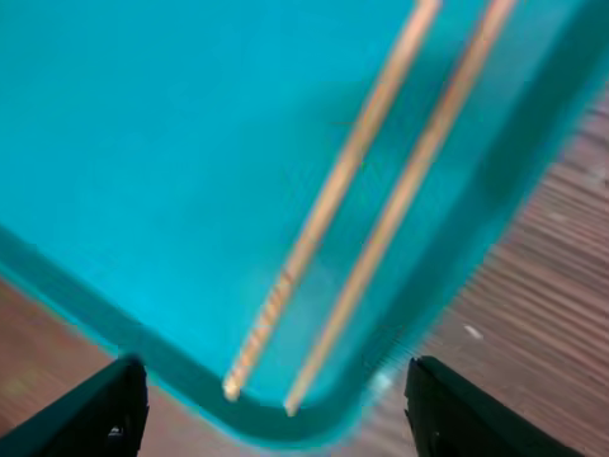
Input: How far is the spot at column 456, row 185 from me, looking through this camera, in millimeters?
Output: about 153mm
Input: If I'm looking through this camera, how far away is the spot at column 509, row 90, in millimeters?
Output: about 141mm
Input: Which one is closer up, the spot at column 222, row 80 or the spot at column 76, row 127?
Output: the spot at column 222, row 80
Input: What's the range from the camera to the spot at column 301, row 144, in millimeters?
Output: about 166mm
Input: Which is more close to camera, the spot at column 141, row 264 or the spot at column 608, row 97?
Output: the spot at column 608, row 97
